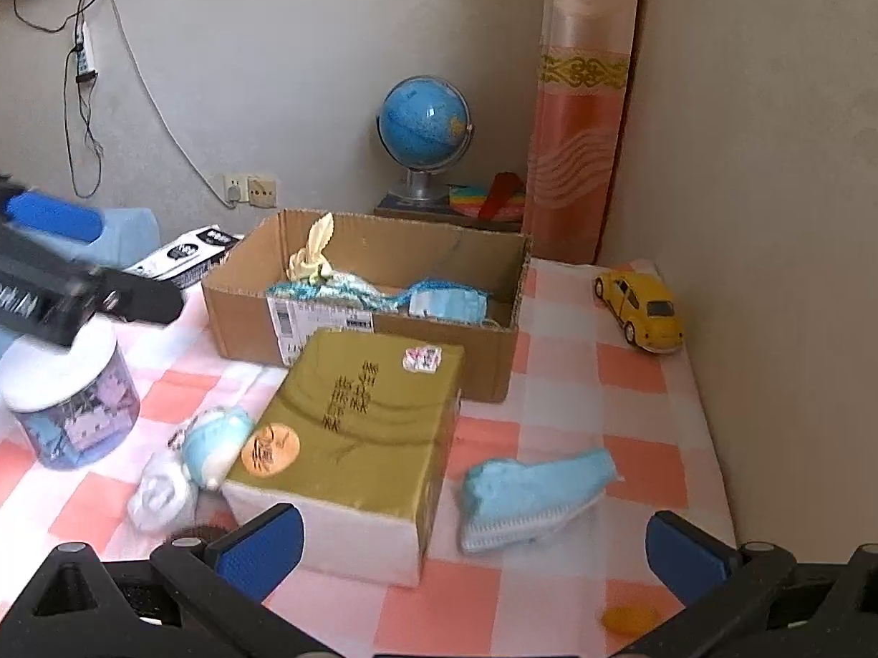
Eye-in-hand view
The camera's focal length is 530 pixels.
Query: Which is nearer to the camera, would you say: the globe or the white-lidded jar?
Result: the white-lidded jar
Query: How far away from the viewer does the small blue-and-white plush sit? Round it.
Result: around 10 inches
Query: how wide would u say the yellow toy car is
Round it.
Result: around 2 inches
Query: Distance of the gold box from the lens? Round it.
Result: around 10 inches
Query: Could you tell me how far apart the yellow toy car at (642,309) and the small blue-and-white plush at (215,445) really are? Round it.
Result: around 13 inches
